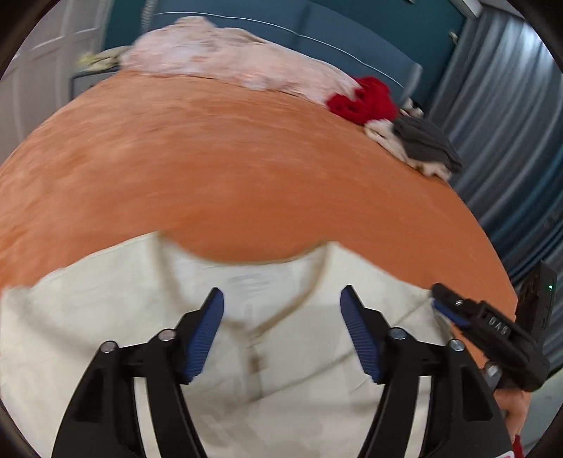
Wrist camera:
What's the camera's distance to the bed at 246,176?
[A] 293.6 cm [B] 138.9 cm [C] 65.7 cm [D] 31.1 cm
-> [D] 31.1 cm
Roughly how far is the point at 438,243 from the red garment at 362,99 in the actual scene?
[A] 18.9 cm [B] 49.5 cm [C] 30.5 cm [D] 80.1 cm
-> [D] 80.1 cm
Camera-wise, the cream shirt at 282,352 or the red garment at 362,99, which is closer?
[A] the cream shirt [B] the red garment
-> [A] the cream shirt
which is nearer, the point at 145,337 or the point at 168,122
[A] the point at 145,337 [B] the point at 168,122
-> [A] the point at 145,337
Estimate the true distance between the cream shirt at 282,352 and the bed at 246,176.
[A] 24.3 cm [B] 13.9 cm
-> [A] 24.3 cm
